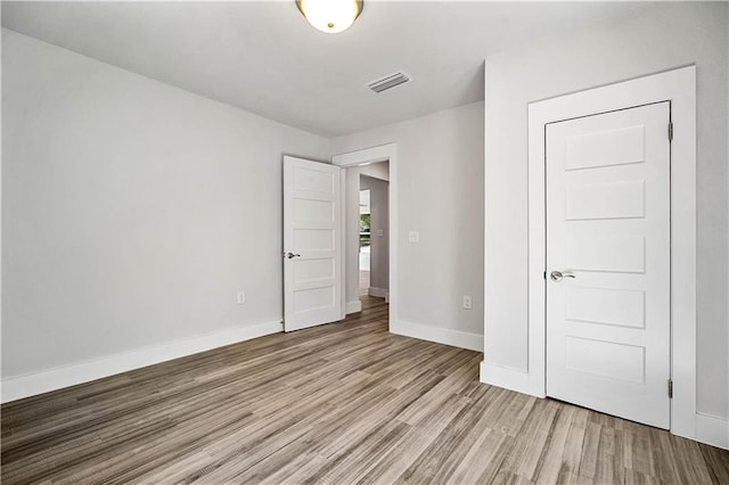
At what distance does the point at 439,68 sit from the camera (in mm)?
2797

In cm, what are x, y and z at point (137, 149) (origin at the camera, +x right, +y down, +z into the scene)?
(-201, -82, 291)

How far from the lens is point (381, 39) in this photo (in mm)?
2389

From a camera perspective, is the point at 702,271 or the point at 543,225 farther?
the point at 543,225

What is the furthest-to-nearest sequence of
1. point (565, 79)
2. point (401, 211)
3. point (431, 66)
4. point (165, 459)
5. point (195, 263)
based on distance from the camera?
point (401, 211)
point (195, 263)
point (431, 66)
point (565, 79)
point (165, 459)

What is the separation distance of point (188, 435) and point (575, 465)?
6.92 ft

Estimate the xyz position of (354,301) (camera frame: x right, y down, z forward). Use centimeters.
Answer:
(-15, 93, 522)

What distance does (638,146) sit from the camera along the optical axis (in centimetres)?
206

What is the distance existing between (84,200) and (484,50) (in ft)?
11.0

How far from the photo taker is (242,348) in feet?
11.2

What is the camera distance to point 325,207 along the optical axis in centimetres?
450

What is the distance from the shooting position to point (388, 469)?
1625mm

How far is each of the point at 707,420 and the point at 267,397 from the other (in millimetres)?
2674

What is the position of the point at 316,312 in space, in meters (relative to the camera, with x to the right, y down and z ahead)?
(-0.64, 0.93, 4.35)

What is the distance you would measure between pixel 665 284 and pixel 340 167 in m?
3.70

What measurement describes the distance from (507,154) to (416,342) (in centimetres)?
221

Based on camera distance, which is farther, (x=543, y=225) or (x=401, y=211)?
(x=401, y=211)

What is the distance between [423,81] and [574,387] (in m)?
2.74

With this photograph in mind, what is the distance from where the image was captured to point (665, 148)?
198cm

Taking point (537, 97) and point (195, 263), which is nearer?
point (537, 97)

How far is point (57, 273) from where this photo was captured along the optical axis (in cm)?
249

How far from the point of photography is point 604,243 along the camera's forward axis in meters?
2.16

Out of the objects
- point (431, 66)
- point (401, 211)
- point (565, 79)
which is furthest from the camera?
point (401, 211)
